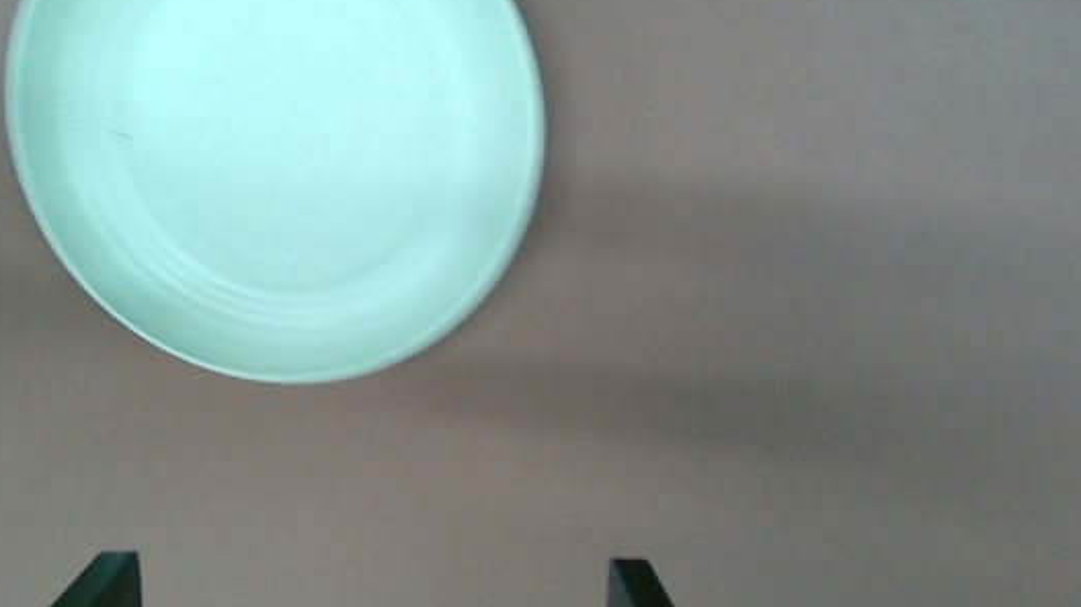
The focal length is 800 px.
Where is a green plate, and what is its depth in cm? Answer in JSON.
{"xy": [275, 95], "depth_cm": 35.3}
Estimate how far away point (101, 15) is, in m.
0.34
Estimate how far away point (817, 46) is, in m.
0.34
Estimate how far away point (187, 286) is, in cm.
37.6
